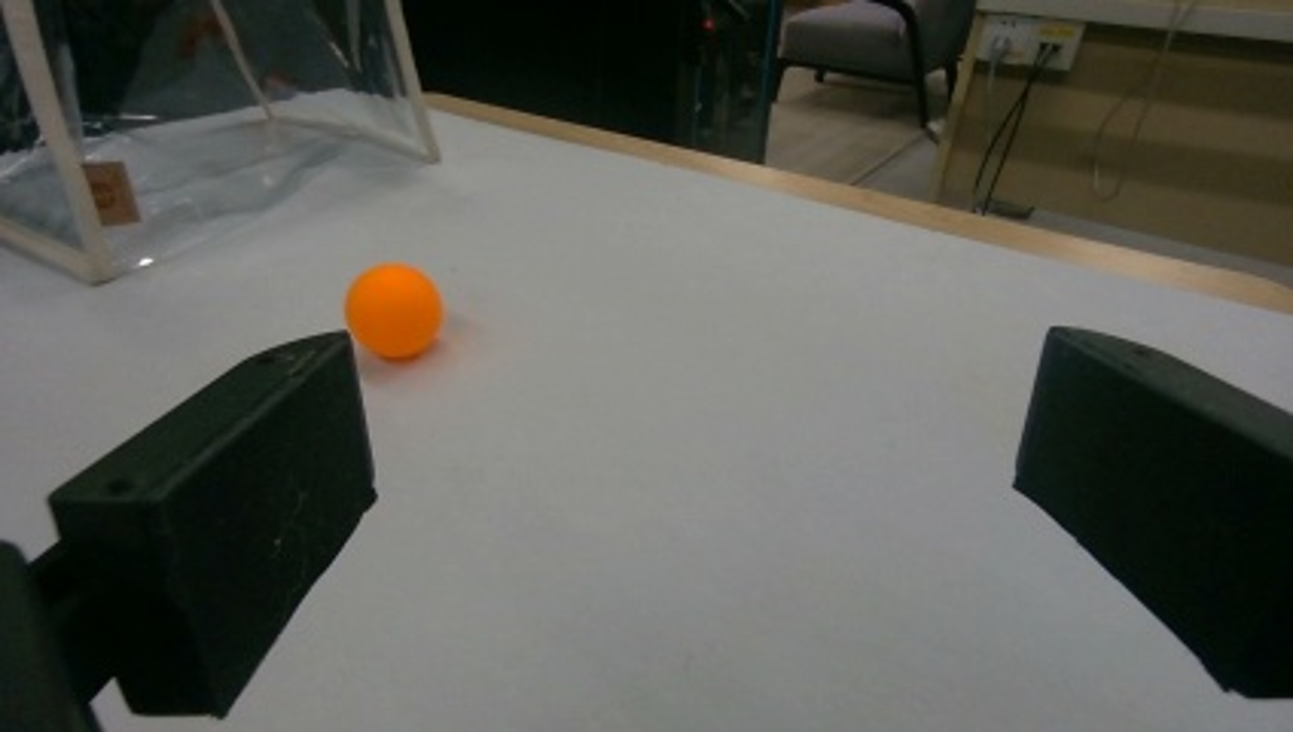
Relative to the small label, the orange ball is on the right in the image.
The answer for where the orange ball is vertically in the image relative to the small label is down.
